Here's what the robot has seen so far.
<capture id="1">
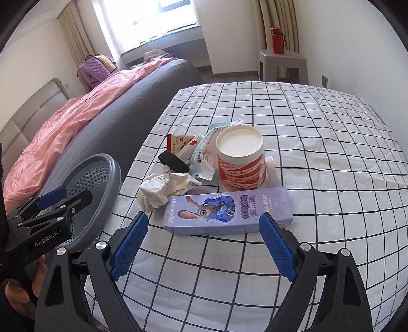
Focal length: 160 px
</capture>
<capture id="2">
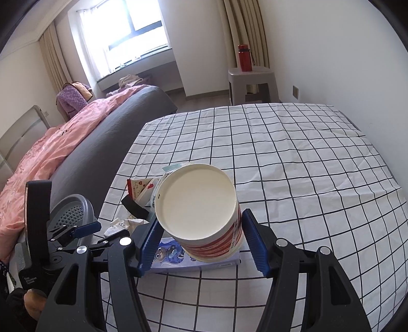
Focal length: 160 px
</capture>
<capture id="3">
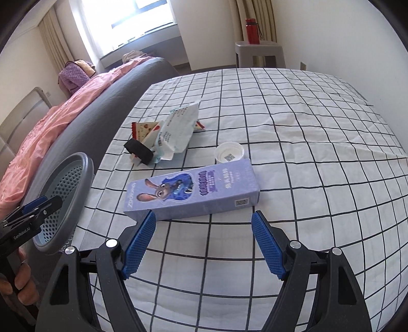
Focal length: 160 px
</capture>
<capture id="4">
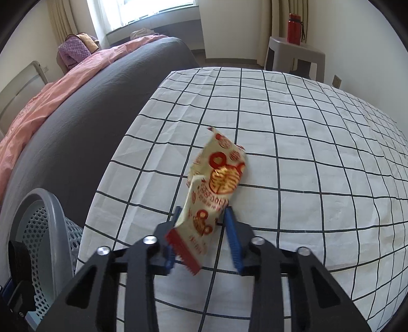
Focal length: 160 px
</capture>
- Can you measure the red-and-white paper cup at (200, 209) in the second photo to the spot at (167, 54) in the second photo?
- Around 222.7 cm.
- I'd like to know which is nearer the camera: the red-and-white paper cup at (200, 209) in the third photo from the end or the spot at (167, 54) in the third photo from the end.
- The red-and-white paper cup at (200, 209) in the third photo from the end.
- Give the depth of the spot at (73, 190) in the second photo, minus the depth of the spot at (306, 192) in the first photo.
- 20.7 cm.
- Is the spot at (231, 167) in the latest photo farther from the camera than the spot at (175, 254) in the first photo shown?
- No.
